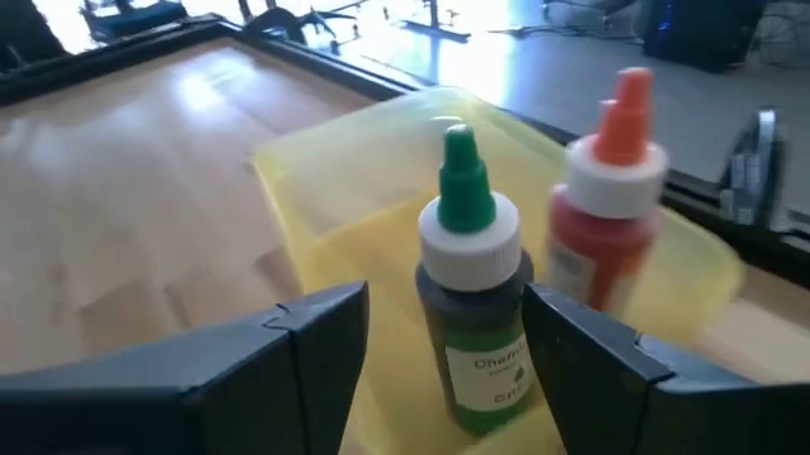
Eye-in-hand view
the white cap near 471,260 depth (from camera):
10.1 centimetres
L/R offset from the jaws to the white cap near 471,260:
0.4 centimetres right
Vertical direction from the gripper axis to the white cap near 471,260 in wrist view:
Up
